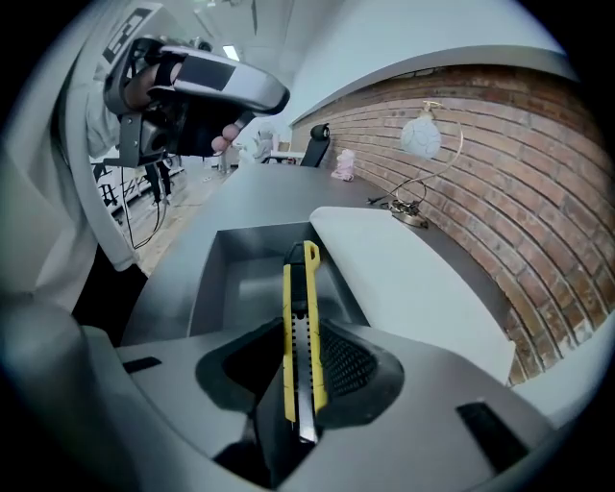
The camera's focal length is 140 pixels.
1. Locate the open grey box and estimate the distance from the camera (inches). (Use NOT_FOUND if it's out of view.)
(236, 275), 7.1 in
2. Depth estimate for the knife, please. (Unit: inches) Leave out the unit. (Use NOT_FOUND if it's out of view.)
4.7
